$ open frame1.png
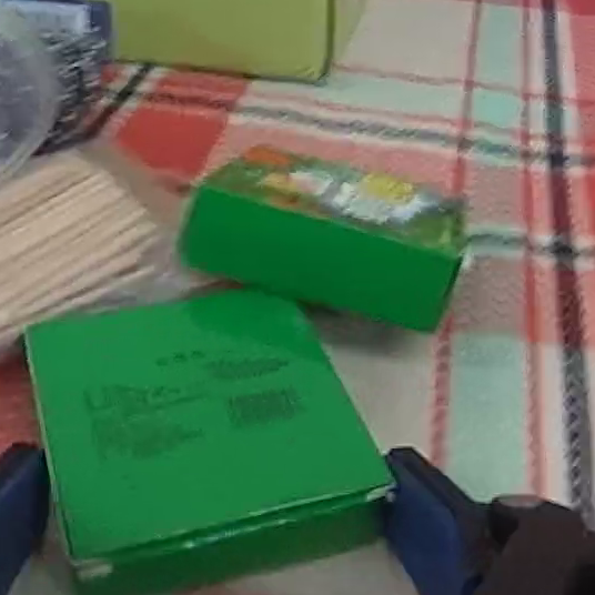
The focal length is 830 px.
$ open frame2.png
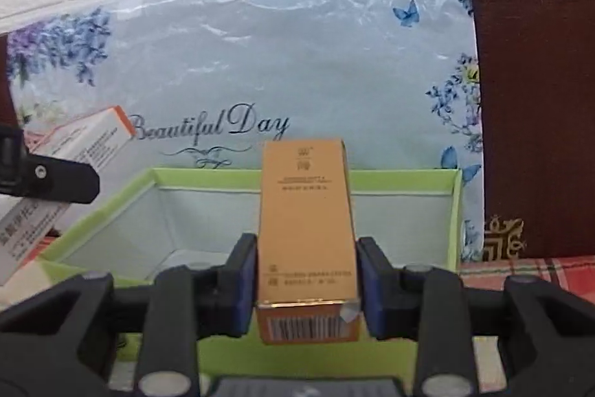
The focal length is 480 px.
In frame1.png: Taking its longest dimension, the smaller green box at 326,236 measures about 5.9 centimetres.
